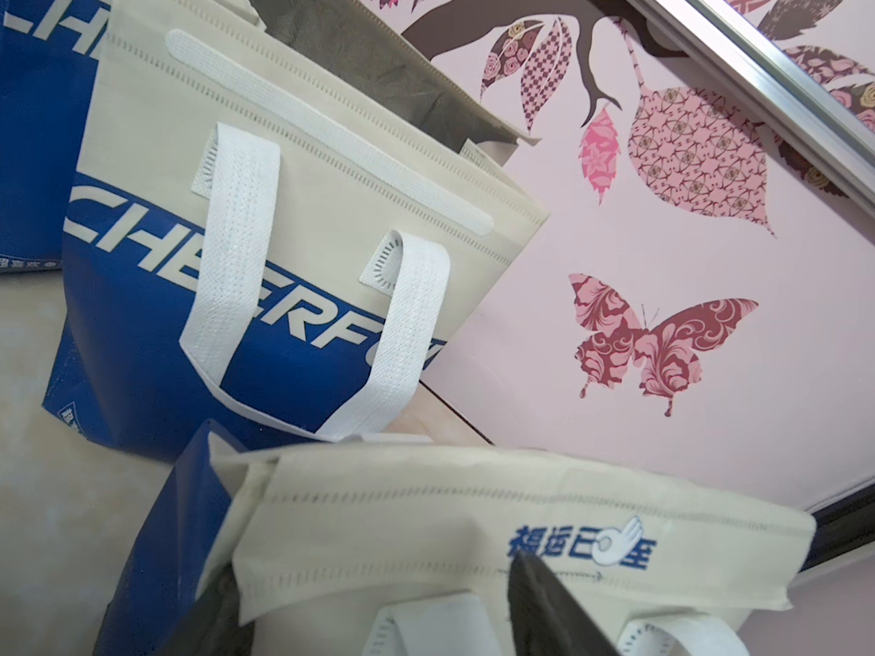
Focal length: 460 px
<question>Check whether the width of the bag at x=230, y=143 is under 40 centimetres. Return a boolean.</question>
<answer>True</answer>
